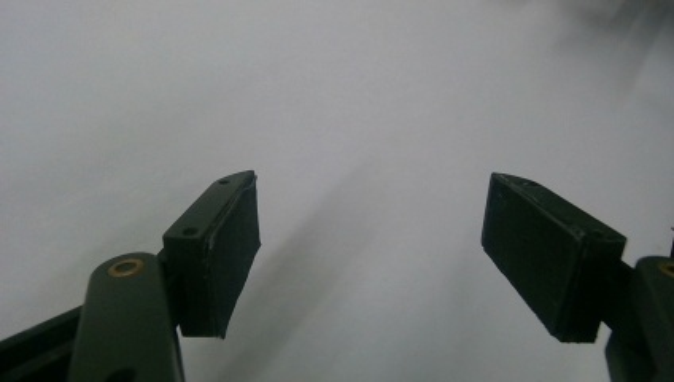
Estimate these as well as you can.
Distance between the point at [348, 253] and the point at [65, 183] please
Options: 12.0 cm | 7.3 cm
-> 12.0 cm
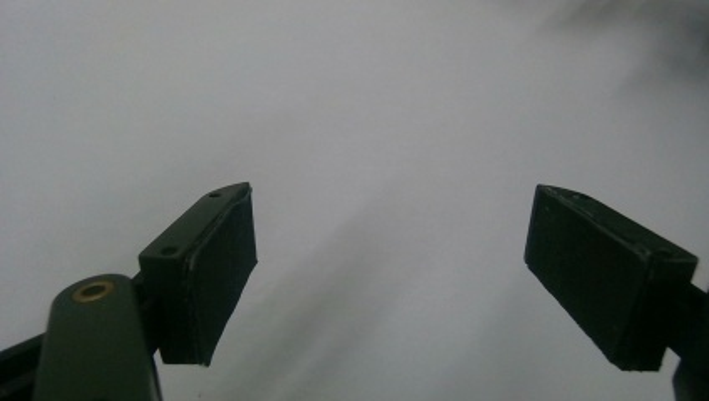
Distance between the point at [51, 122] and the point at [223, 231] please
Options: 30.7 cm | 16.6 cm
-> 16.6 cm
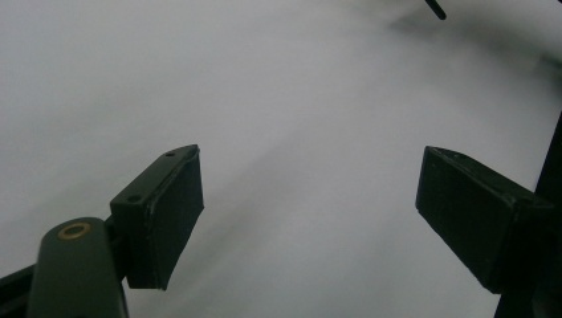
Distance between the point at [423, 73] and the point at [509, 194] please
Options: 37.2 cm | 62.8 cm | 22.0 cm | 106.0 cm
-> 22.0 cm
